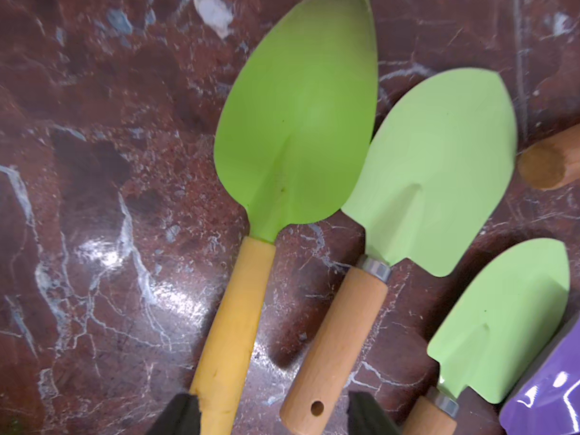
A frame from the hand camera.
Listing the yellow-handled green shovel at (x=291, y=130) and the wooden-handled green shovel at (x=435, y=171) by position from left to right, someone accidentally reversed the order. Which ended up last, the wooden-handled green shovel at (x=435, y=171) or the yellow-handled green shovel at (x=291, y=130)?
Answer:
the yellow-handled green shovel
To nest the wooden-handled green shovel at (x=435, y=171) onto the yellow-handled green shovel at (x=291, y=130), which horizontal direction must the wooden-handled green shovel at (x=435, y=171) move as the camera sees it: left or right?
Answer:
left
